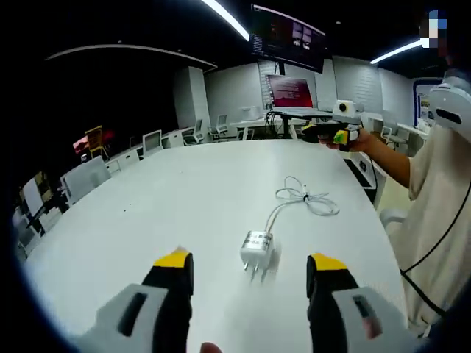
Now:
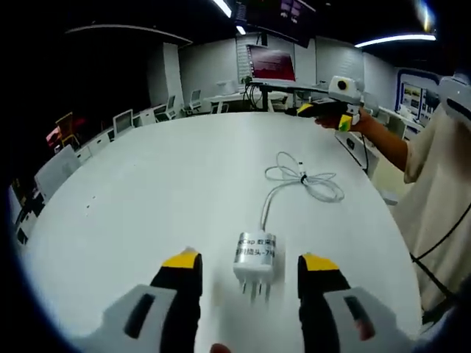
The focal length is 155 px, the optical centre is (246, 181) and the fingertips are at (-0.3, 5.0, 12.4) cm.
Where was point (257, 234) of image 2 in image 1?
[260, 232]
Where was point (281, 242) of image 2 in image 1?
[278, 243]
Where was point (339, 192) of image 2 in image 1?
[335, 208]
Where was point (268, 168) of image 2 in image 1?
[278, 190]
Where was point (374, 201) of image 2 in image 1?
[369, 215]
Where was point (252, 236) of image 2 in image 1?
[256, 233]
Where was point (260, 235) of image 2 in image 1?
[261, 233]
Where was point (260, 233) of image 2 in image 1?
[263, 232]
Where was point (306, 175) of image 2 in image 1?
[308, 195]
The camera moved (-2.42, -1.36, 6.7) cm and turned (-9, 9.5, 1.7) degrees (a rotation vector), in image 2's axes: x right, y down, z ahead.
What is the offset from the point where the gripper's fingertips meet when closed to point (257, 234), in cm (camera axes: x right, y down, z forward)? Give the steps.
In image 1: (260, 232)
Lens distortion: small
With the camera's turn undone = (260, 232) rotated by (9, -9.5, -1.7) degrees = (235, 206)
Parallax in y = 206 - 234 = -28 px
Pixels from centre = 206 - 181 = 25 px
Depth = (focal length * move down - pixels from centre * move ahead) / parallax = (155 * (-1.36) - 25 * 6.7) / (-28) = (-210.8 - 167.5) / (-28) = -378.3 / (-28) = 13.5 cm
Right of the camera ≈ 1.0 cm
Down from the camera ≈ 4.8 cm
Offset = (right, down, depth) - fingertips = (1.0, 4.8, 13.5) - (-0.3, 5.0, 12.4) = (1.3, -0.2, 1.1) cm
Is that point where the fingertips would close? maybe
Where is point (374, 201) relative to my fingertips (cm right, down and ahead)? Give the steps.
In image 1: (369, 215)
Lens distortion: too large to triangulate
Depth ≈ 19.2 cm
Right of the camera ≈ 21.4 cm
Down from the camera ≈ 3.4 cm
Offset = (right, down, depth) - fingertips = (21.4, 3.4, 19.2) - (-0.3, 5.0, 12.4) = (21.7, -1.6, 6.8) cm
Is that point where the fingertips would close? no
